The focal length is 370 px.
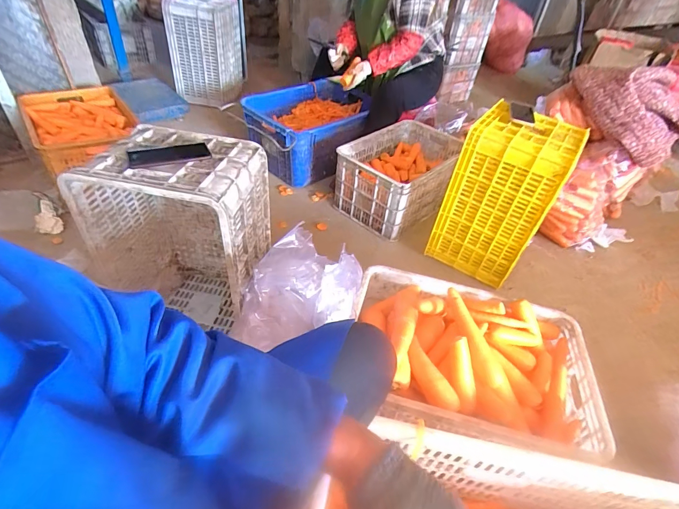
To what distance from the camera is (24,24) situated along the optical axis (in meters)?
1.608

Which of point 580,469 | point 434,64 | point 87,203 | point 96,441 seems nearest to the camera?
point 96,441

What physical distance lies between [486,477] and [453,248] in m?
0.810

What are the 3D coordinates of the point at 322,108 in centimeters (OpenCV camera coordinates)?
(-8.5, -74.6, 187.4)

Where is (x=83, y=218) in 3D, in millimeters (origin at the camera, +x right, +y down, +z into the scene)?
(-567, -80, 811)

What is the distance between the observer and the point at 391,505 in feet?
0.921

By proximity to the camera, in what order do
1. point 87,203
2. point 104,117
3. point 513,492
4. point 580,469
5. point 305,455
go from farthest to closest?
1. point 104,117
2. point 87,203
3. point 513,492
4. point 580,469
5. point 305,455

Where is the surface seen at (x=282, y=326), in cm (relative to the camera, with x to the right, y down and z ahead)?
(-14.4, 18.2, 92.4)

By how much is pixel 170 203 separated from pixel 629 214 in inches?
80.23

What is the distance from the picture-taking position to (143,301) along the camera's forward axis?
0.344 metres

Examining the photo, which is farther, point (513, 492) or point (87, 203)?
point (87, 203)

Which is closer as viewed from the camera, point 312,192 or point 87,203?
point 87,203

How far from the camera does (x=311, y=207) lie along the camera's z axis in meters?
1.614

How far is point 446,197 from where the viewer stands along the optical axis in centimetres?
124.5

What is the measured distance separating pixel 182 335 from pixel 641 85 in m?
2.044

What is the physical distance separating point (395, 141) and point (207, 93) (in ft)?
4.804

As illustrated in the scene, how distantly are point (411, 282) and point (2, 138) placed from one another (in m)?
1.835

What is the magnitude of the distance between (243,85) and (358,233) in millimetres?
1438

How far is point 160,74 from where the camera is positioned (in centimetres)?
243.2

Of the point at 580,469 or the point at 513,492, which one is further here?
the point at 513,492

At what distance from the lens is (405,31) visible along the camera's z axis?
5.248 feet

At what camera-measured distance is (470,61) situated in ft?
8.150

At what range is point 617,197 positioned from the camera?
5.577ft
